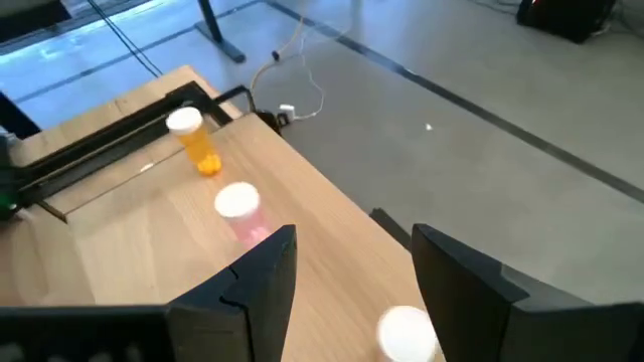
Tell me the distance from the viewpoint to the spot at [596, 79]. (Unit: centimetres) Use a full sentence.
The spot at [596, 79] appears at a camera distance of 180.6cm.

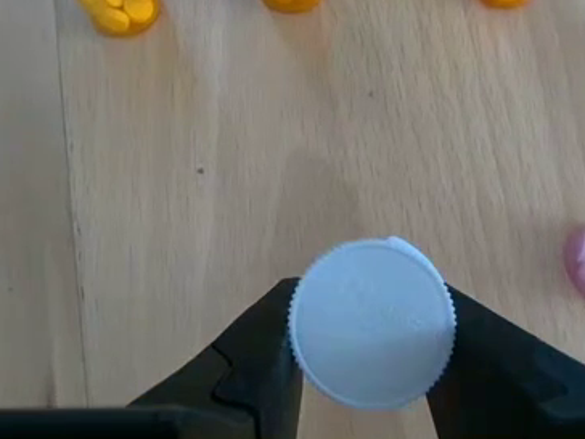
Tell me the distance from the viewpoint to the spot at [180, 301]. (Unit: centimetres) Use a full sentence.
The spot at [180, 301] appears at a camera distance of 14.1cm.

